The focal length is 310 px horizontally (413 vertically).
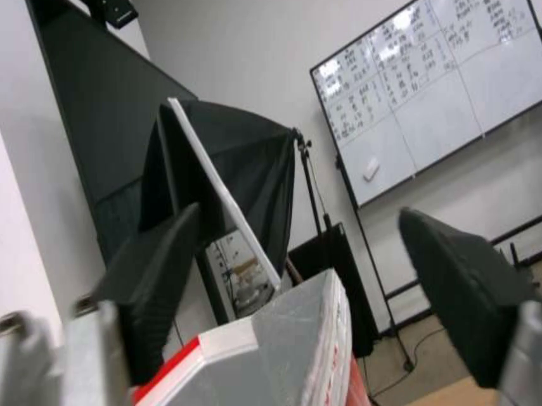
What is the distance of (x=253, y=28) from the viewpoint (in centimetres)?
271.6

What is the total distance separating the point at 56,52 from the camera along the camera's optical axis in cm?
70.5

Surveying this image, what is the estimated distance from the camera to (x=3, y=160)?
75.9 cm

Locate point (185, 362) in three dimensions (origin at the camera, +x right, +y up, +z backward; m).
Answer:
(-0.105, -0.149, -0.379)

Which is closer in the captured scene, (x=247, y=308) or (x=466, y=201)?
(x=247, y=308)

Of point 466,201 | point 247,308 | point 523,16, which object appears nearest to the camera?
point 247,308

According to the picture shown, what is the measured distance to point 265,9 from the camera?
2.69 metres

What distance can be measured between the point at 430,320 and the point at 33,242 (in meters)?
2.64

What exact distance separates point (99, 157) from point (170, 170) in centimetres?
32.2

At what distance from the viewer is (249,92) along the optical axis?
9.015 ft

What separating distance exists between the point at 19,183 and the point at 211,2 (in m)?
2.41

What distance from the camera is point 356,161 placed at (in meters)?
2.29

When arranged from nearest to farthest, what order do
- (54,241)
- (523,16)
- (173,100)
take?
(54,241) < (173,100) < (523,16)

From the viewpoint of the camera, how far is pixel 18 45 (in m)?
0.90

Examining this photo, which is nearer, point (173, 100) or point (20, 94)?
point (20, 94)

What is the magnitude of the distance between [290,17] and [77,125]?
2302 mm

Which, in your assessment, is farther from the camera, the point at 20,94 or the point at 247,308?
the point at 247,308

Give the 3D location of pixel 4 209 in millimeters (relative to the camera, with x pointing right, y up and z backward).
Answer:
(-657, -12, -761)

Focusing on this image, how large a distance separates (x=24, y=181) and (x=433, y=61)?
7.732ft

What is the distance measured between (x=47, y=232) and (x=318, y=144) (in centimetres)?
214.1

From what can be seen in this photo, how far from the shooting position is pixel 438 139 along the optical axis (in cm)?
217.9

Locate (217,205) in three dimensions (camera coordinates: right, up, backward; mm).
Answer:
(-225, -10, -1310)

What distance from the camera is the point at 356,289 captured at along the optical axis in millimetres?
2553
